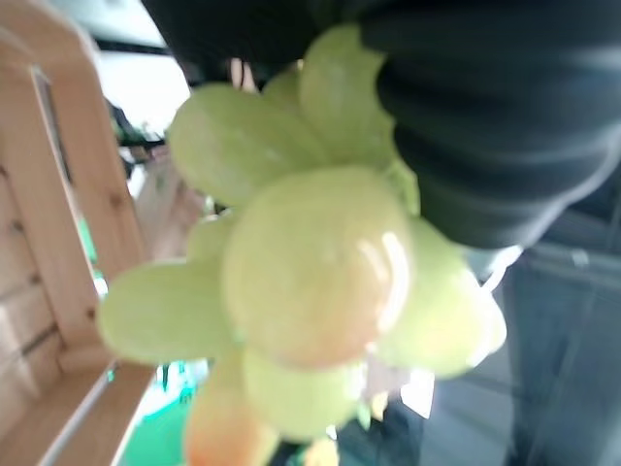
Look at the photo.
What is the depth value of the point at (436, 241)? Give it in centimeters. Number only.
5.9
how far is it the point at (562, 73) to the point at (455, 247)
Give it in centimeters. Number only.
3.2
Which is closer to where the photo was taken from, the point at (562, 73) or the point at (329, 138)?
point at (562, 73)
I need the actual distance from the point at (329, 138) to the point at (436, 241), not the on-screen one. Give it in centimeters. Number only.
3.0
